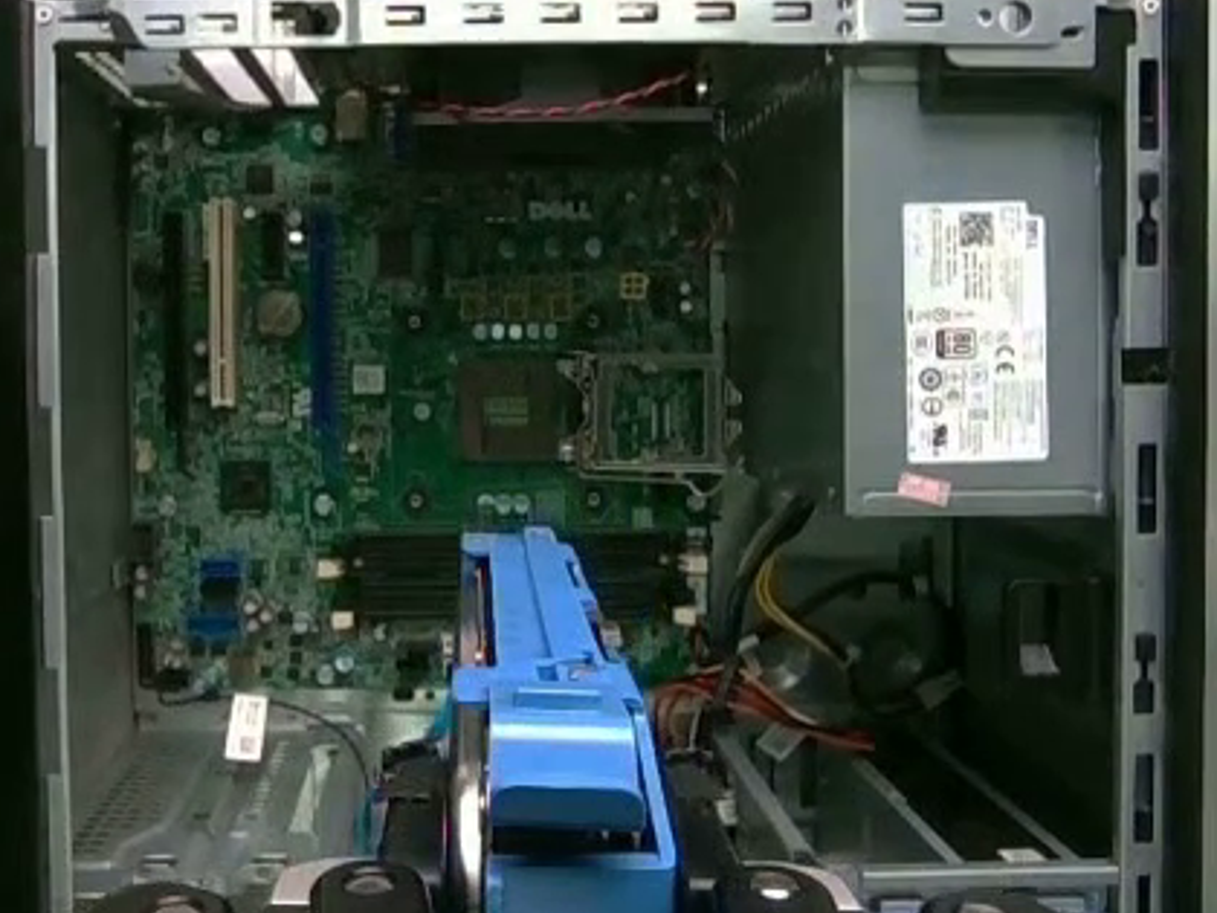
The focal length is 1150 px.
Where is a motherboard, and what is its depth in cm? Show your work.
Position in the image: (415, 334)
Endpoints: (134, 395), (731, 395)
Size in pixels = 731 − 134 = 597 px
Actual size ≈ 24.5 cm
Depth = focal length × actual size ÷ size in pixels = 1150 × 24.5 ÷ 597 = 47.2 cm
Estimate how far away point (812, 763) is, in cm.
45.6
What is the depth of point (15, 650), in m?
0.328
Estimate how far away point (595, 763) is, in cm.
13.0
